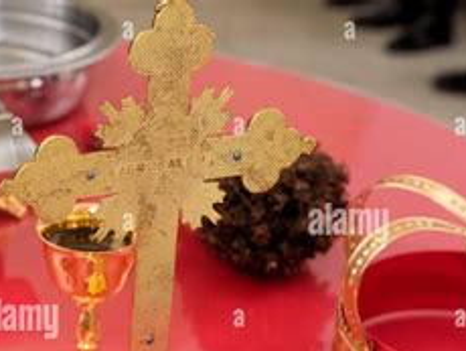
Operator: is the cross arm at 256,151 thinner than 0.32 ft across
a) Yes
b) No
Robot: a
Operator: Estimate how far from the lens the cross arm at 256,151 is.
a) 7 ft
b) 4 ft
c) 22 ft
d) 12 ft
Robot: b
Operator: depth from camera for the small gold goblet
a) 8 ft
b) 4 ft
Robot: b
